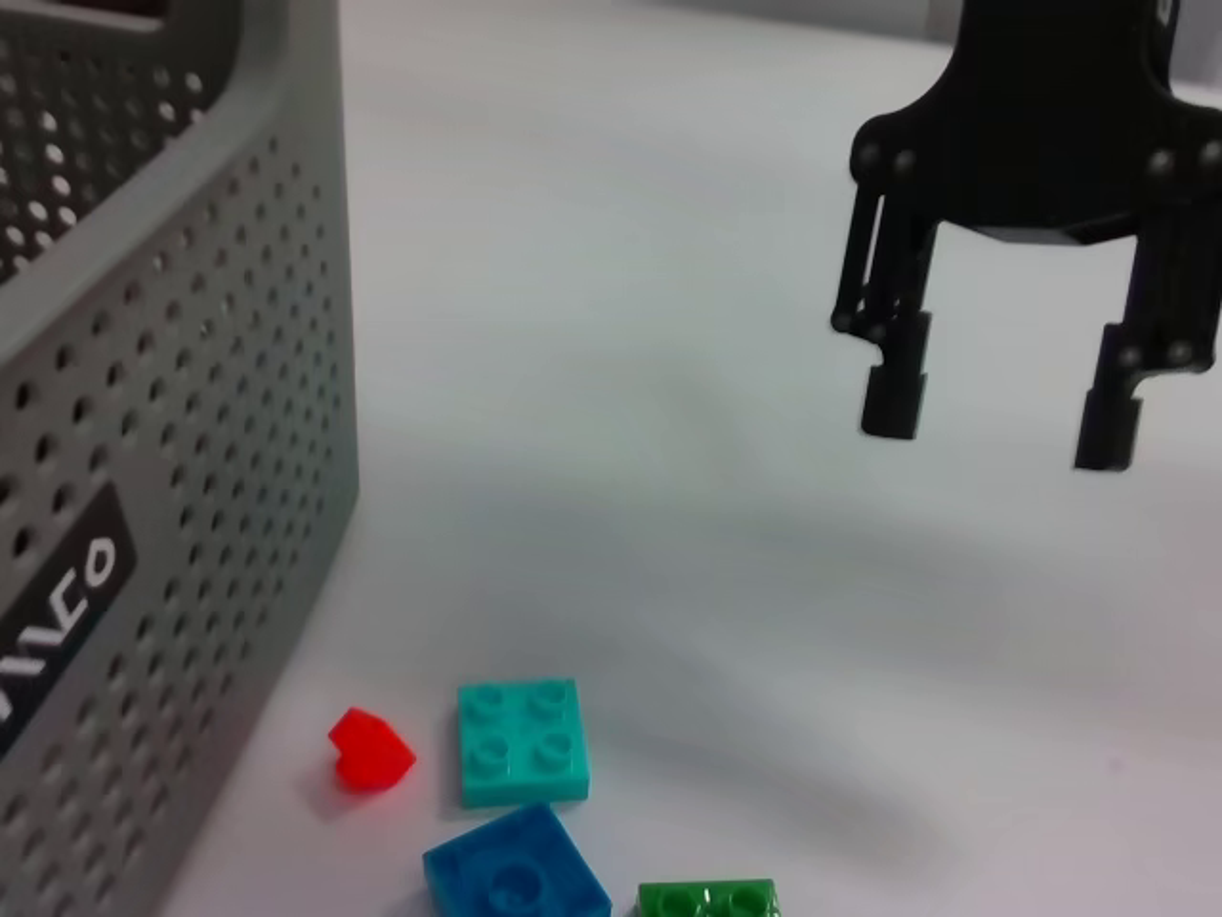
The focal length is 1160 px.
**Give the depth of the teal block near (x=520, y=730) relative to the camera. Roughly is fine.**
0.29 meters

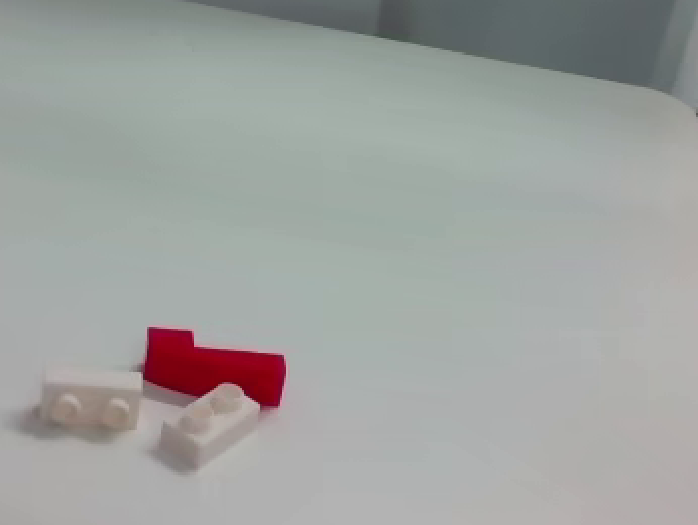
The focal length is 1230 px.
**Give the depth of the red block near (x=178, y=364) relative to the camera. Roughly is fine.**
0.41 meters

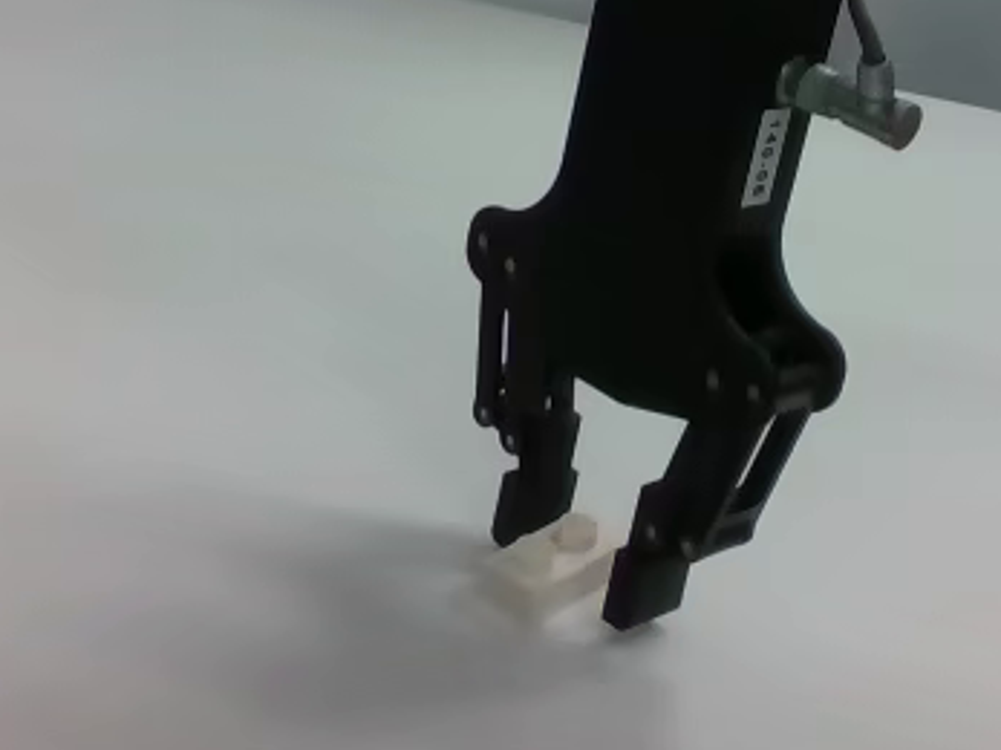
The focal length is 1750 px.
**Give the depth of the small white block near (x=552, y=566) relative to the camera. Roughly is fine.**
0.39 meters

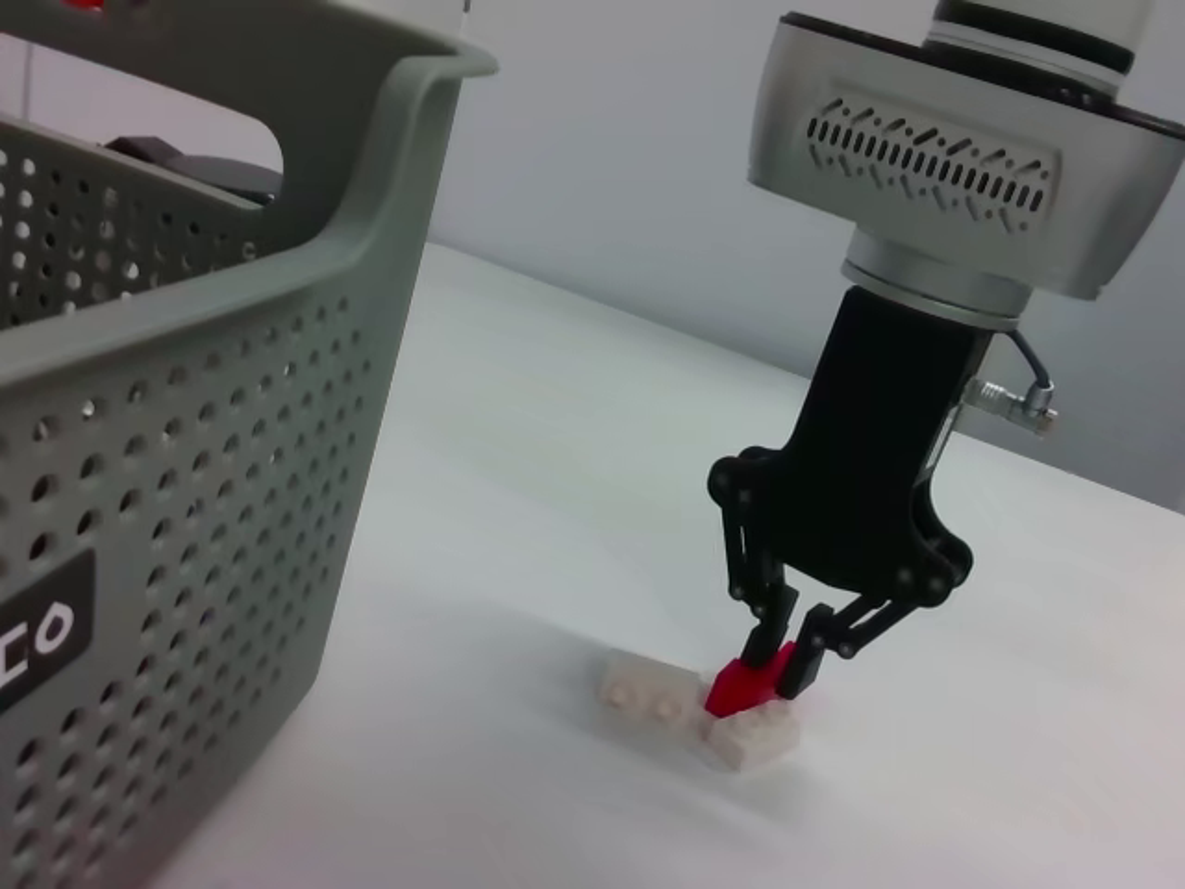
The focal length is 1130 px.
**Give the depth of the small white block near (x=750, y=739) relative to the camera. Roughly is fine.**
0.37 meters

